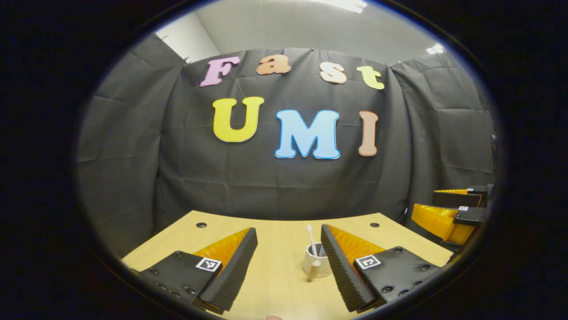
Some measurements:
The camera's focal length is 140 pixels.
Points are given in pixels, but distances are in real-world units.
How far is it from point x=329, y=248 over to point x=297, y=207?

~62.4 cm

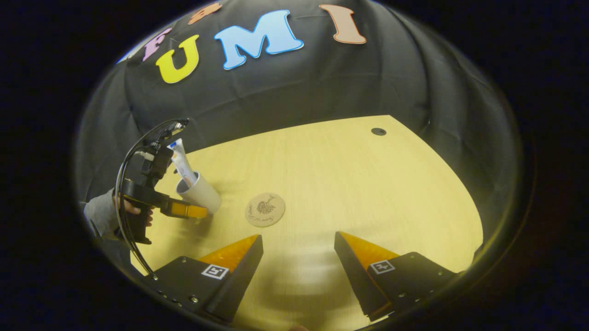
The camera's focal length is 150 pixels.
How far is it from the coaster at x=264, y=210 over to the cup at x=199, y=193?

~15.3 cm

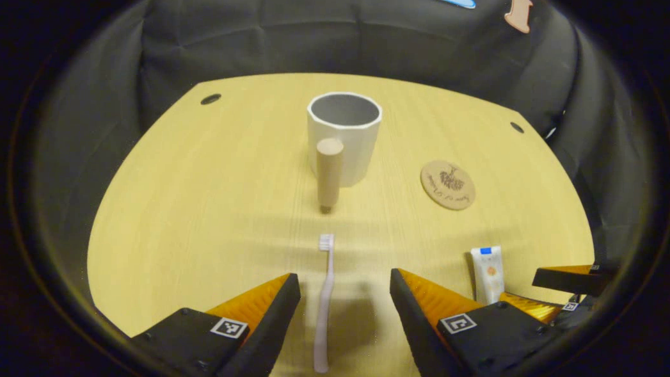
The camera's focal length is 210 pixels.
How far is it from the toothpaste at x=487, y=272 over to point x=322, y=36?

~71.0 cm

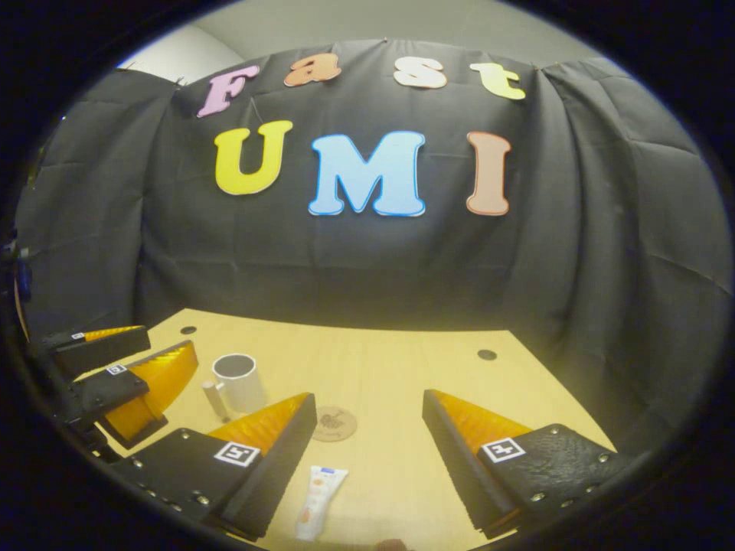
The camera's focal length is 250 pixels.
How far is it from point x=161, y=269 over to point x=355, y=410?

~106.5 cm

